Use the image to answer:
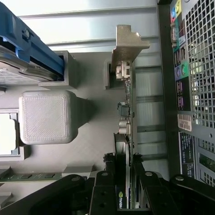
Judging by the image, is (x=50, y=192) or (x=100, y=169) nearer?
(x=50, y=192)

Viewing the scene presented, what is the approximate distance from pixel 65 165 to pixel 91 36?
0.17m

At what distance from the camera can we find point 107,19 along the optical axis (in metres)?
0.23

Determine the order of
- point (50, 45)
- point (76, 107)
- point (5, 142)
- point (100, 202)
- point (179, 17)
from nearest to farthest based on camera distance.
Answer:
point (100, 202)
point (76, 107)
point (179, 17)
point (5, 142)
point (50, 45)

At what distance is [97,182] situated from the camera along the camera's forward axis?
9.7cm

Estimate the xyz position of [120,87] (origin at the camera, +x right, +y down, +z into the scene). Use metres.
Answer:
(0.017, -0.025, 0.222)

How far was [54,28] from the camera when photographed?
9.41 inches

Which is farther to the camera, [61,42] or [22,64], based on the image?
[61,42]

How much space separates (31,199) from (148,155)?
0.591 feet

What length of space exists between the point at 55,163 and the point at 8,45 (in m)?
0.17

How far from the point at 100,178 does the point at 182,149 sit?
0.15 meters

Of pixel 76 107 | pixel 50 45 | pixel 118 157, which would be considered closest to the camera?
pixel 76 107

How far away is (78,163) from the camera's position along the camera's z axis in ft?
0.77

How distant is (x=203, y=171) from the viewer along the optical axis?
0.20 metres

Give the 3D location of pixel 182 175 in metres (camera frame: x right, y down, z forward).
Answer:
(0.045, 0.041, 0.103)

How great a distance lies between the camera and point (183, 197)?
0.309 feet

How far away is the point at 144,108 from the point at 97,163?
0.317 ft

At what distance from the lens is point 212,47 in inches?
5.28

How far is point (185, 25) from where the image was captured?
0.18 metres

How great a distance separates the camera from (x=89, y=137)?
23.3 centimetres

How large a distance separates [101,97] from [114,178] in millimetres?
140

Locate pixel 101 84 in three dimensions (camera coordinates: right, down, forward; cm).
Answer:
(-0.8, -3.0, 23.1)

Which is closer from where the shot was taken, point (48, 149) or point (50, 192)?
point (50, 192)
